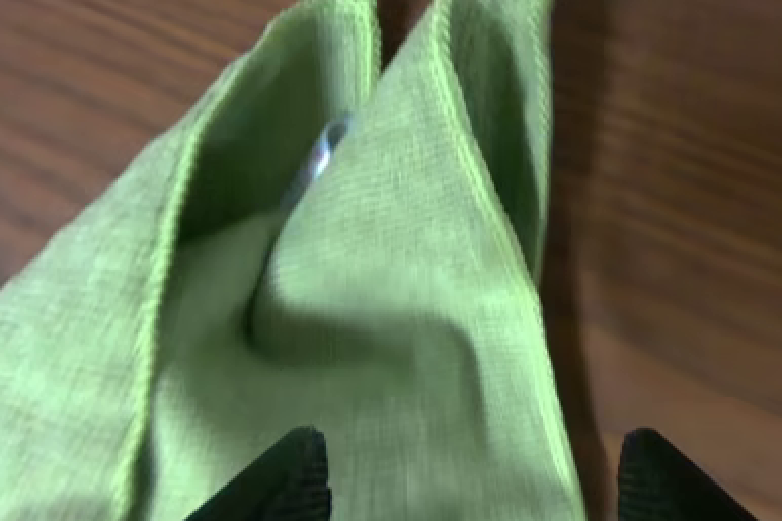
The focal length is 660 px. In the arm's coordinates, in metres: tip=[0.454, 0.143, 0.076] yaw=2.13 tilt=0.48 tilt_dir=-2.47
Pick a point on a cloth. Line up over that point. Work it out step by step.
Cloth: pixel (211, 321)
Going straight down, the gripper lands at: (486, 390)
Error right in the image ≈ -0.069 m
Error up in the image ≈ 0.018 m
Image right, in the arm's axes = (cos(yaw), sin(yaw)) = (cos(2.13), sin(2.13)) = (-0.531, 0.848)
Image up, in the arm's axes = (-sin(yaw), cos(yaw)) = (-0.848, -0.531)
Move = error right * image right + error up * image up = -0.069 * (-0.531, 0.848) + 0.018 * (-0.848, -0.531) = (0.021, -0.068) m
Goal = tip + move = (0.454, 0.143) + (0.021, -0.068) = (0.475, 0.075) m
Length of the move = sqrt(0.021^2 + (-0.068)^2) = 0.071 m
Lined up before the move (within 0.02 m)? 0.071 >= 0.02, so no
